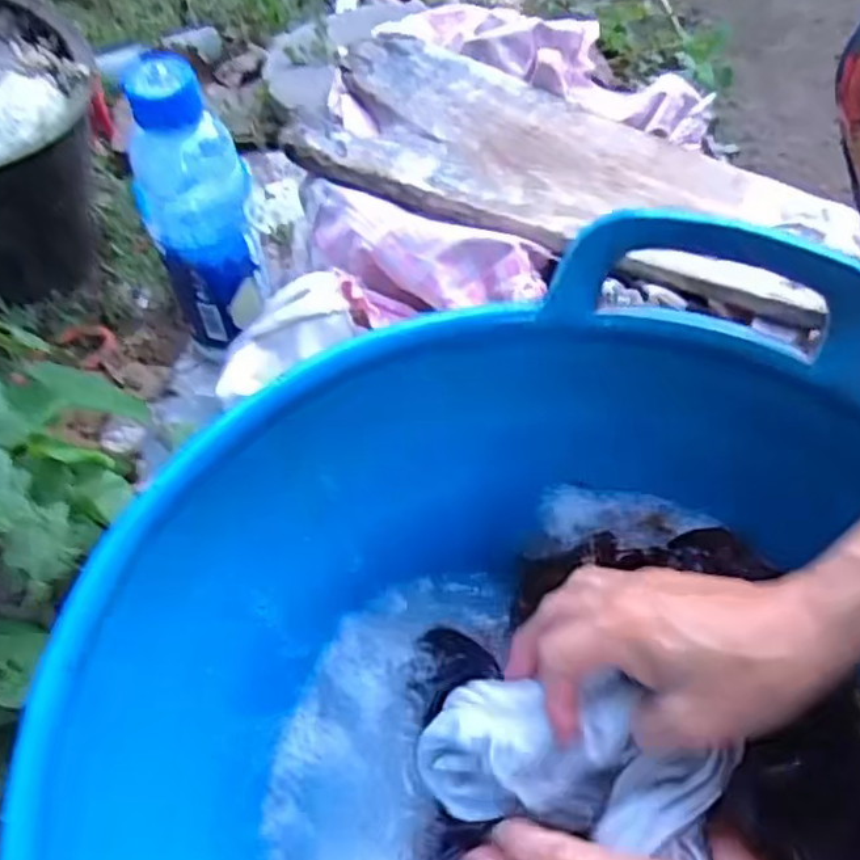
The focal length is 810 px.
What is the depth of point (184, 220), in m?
0.488
